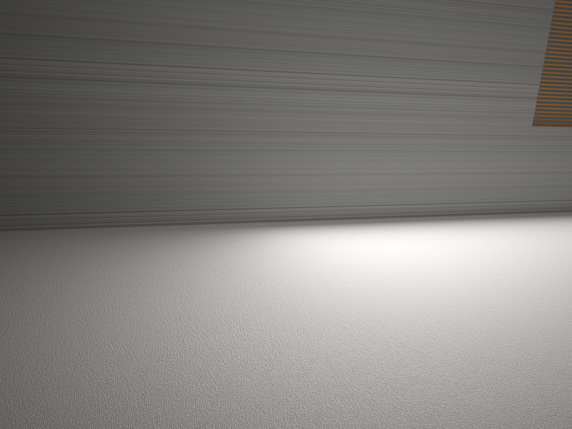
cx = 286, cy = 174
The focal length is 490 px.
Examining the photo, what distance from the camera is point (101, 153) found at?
9.30ft

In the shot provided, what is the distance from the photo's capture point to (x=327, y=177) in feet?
10.6

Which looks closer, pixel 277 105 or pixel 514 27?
pixel 277 105

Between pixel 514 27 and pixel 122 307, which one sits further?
pixel 514 27

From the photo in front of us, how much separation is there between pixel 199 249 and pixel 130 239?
1.36 feet

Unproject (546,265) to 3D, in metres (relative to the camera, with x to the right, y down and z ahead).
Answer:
(1.48, 0.51, 2.80)

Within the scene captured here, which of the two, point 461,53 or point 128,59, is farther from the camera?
point 461,53

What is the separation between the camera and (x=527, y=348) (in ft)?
6.46

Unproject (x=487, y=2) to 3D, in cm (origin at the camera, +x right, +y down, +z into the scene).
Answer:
(131, -113, 322)

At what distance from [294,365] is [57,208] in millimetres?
1794

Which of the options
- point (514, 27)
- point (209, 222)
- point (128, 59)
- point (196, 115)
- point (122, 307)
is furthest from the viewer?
point (514, 27)

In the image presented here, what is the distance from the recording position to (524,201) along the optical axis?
146 inches

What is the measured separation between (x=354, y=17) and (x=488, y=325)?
1896mm

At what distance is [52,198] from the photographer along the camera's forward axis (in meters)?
2.83

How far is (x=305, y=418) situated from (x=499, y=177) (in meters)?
2.67

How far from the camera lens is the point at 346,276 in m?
2.50

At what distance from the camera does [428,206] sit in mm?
3505

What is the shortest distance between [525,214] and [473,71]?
121 cm

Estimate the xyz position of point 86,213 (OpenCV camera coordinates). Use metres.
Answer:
(-1.17, 0.22, 2.90)

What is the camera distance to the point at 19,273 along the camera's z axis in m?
2.32

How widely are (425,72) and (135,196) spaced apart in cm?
200

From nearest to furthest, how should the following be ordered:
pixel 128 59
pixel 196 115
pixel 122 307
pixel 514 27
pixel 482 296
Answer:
pixel 122 307 → pixel 482 296 → pixel 128 59 → pixel 196 115 → pixel 514 27

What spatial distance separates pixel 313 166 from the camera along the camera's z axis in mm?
3196
